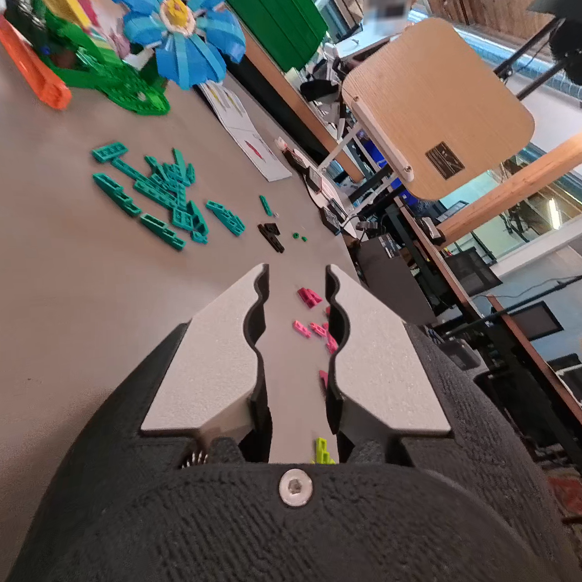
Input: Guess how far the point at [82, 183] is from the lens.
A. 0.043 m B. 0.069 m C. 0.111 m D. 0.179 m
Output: D. 0.179 m
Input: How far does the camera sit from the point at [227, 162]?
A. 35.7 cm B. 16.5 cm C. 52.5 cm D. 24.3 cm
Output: A. 35.7 cm
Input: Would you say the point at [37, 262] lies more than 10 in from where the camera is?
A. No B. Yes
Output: A. No
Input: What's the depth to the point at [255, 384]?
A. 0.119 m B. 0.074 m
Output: B. 0.074 m
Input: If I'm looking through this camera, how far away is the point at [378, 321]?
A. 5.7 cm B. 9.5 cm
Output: B. 9.5 cm
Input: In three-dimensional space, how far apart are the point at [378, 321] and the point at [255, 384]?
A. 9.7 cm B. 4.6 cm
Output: B. 4.6 cm
